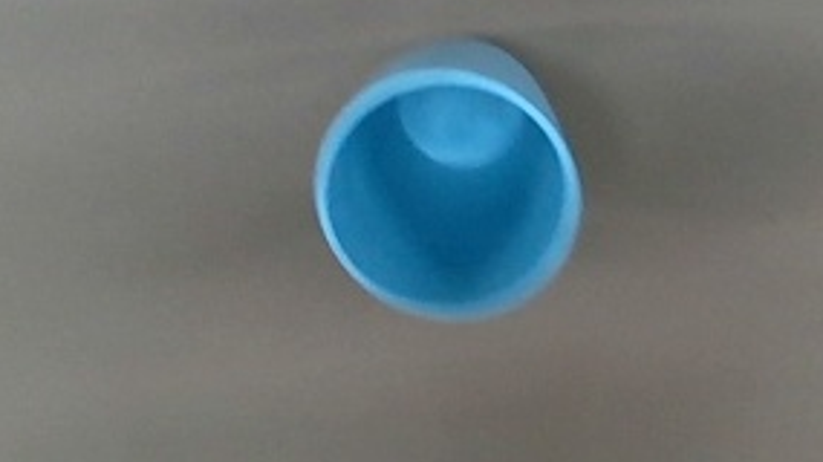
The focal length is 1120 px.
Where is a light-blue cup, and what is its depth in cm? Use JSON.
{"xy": [443, 180], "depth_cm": 43.6}
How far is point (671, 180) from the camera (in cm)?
44.6
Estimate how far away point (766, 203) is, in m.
0.449
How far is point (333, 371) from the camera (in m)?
0.478
